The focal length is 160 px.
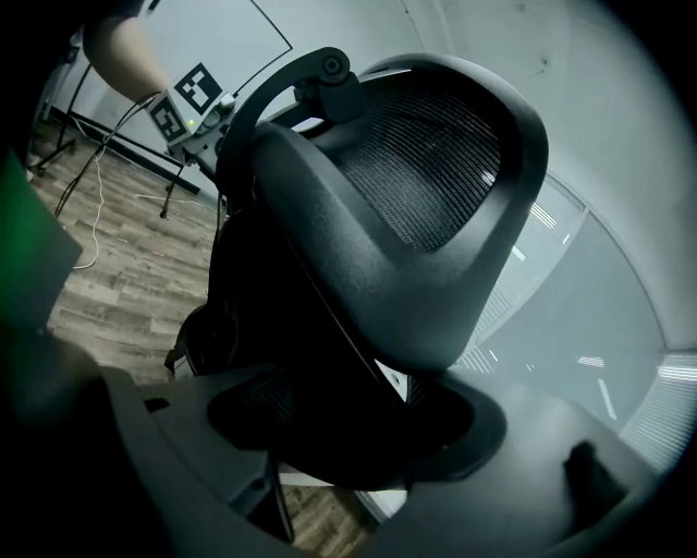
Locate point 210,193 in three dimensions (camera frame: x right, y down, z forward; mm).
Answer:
(-1670, -1007, 1482)

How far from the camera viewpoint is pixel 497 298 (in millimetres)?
700

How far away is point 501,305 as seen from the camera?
0.679 metres

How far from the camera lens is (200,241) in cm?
124.2

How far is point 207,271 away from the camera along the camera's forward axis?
1.143m

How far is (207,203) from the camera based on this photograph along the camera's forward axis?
1533 millimetres

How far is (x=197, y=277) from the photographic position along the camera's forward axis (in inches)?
40.65

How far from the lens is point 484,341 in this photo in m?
0.678

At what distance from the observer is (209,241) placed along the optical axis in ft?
4.401

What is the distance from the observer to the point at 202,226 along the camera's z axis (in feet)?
4.412
